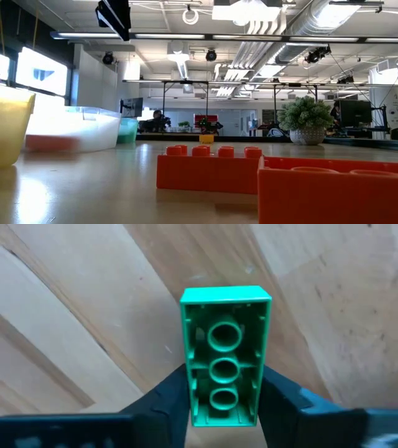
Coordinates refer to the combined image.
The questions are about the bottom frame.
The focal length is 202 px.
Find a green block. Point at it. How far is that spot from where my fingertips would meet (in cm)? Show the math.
Where the fingertips would meet: pixel (222, 370), depth ≈ 10.9 cm
Green block: pixel (225, 354), depth ≈ 8.2 cm
Forward = object depth − fingertip depth = 8.2 − 10.9 = -2.7 cm
Right of the fingertips ≈ -0.1 cm
Down from the fingertips ≈ -1.1 cm
Distance = √(forward² + right² + down²) = √((-2.7)² + (-0.1)² + (-1.1)²) = 2.9 cm
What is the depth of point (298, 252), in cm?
7.7
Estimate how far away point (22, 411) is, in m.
0.139
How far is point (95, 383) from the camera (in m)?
0.120
